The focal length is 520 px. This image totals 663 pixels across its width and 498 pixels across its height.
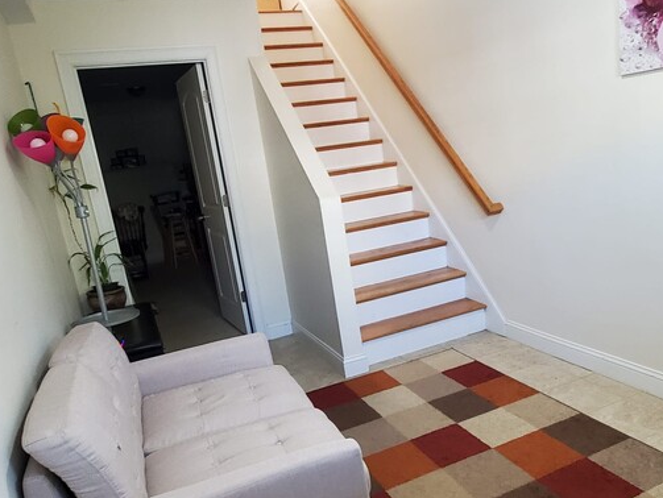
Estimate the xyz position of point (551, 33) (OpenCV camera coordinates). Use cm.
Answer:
(109, -106, 254)

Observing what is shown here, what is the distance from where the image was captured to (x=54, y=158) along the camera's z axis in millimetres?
2513

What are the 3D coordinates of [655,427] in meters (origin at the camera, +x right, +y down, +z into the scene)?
(1.39, 0.76, 2.10)

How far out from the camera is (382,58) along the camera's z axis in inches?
156

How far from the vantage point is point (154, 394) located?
7.22 feet

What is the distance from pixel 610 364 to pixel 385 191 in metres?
1.95

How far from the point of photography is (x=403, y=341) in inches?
127

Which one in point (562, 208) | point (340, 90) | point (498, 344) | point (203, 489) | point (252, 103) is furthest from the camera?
point (340, 90)

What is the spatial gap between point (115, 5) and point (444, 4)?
2.06 metres

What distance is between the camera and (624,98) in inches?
87.9

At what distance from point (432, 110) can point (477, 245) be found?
994 millimetres

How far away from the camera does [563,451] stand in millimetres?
2044

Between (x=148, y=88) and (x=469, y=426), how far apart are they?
603 centimetres

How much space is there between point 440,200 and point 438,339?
1.00 m

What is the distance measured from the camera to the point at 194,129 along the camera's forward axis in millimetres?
4202

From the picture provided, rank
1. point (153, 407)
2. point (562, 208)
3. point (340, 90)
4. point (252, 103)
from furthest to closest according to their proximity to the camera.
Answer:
point (340, 90)
point (252, 103)
point (562, 208)
point (153, 407)

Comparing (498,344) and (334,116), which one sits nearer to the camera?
(498,344)

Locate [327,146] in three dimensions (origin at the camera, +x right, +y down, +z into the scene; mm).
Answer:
(-24, -780, 4041)

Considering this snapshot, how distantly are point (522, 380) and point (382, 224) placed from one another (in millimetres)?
1456

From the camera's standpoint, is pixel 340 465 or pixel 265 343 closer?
pixel 340 465

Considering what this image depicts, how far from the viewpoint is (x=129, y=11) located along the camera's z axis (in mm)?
3448

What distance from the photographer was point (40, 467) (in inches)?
52.7

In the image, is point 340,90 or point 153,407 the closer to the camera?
point 153,407
